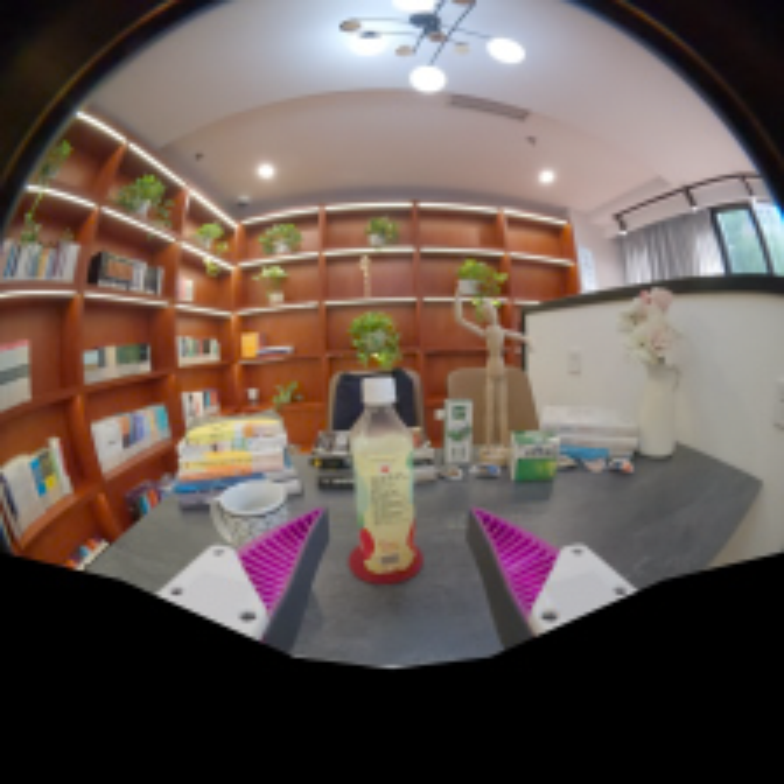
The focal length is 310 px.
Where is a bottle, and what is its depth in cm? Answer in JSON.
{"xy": [383, 446], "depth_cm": 26.5}
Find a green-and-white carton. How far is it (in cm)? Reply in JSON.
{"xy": [533, 453], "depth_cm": 49.4}
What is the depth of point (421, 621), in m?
0.224
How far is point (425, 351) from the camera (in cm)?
258.1
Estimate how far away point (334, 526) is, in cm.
40.0
